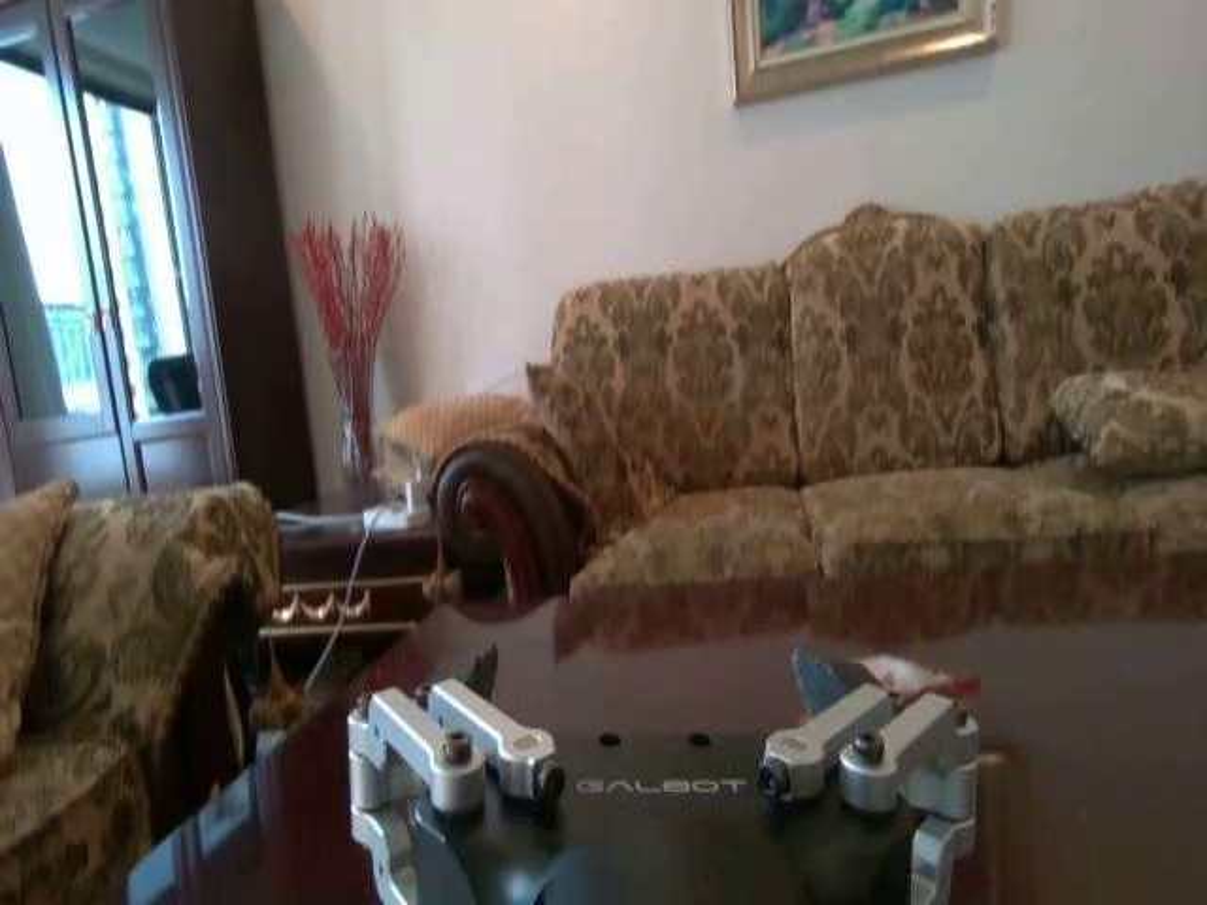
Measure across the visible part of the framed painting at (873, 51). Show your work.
Physical span ≈ 74.2 cm
Opposite edges: (734, 51), (983, 51)
Apparent span = 983 - 734 = 249 px
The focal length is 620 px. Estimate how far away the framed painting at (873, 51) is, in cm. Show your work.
Depth = focal length * physical span / apparent span = 620 * 74.2 / 249 = 184.8 cm
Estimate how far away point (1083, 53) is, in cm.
178.5
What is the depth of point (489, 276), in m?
2.256
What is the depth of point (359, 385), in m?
2.248
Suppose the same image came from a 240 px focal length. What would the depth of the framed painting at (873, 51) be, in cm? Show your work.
Depth = focal length * physical span / apparent span = 240 * 74.2 / 249 = 71.5 cm
